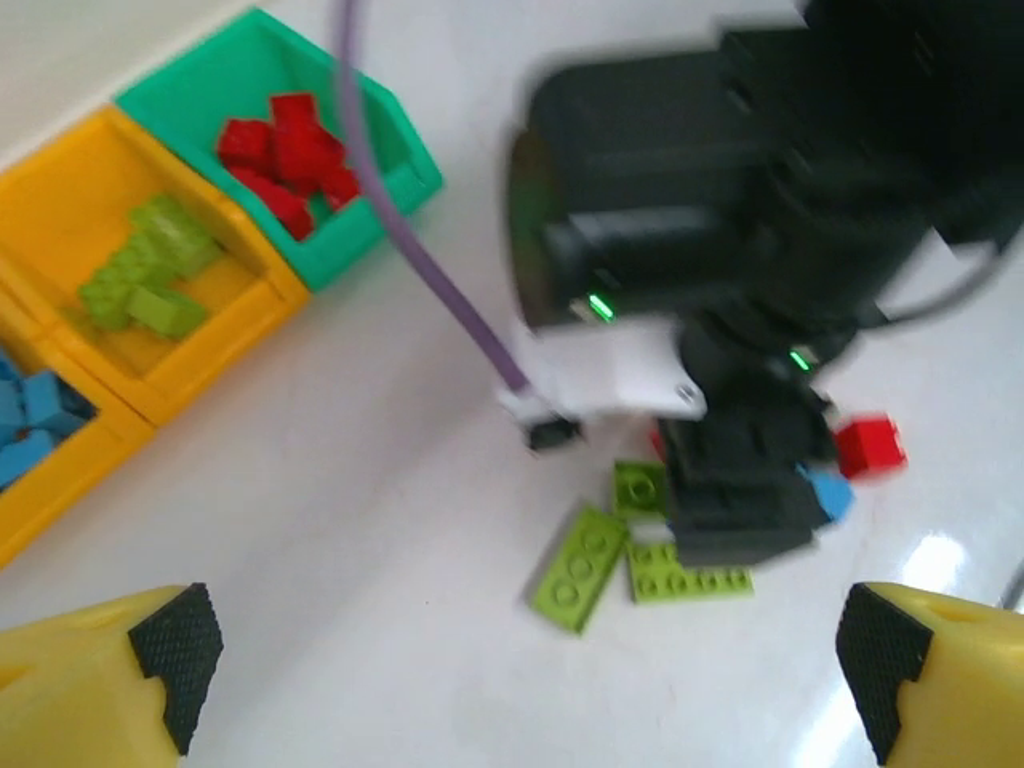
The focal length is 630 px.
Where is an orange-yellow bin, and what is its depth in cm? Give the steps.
Location: (69, 199)
Endpoints: (39, 152), (224, 368)
Span in pixels = √((224 − 39)² + (368 − 152)²) = 284 px
Physical span ≈ 18.1 cm
Depth = focal length × physical span / span in pixels = 630 × 18.1 / 284 = 40.2 cm
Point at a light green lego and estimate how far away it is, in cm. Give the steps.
Location: (573, 583)
Endpoints: (553, 622), (607, 515)
Span in pixels = √((607 − 553)² + (622 − 515)²) = 120 px
Physical span ≈ 6.5 cm
Depth = focal length × physical span / span in pixels = 630 × 6.5 / 120 = 34.1 cm
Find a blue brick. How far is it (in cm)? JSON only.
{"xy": [20, 456], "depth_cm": 35.2}
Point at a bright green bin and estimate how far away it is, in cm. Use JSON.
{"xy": [253, 60], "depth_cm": 44.6}
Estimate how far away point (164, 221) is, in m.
0.431
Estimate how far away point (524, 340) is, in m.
0.249
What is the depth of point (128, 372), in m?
0.379
